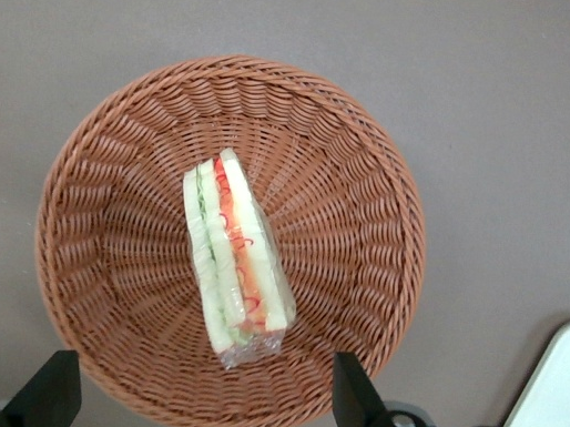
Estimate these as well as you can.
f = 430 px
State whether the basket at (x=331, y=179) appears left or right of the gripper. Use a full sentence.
Relative to the end effector, the basket at (x=331, y=179) falls on the right.
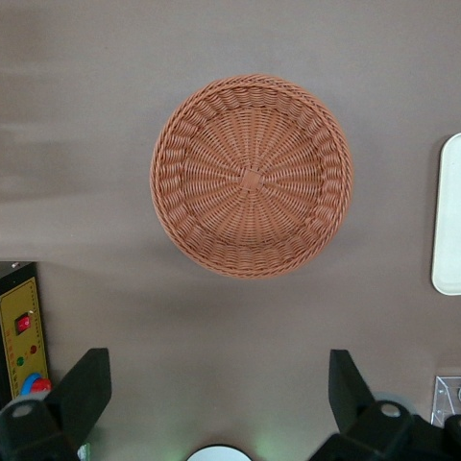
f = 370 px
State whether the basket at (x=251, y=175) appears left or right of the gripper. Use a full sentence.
Relative to the end effector, the basket at (x=251, y=175) falls on the right.
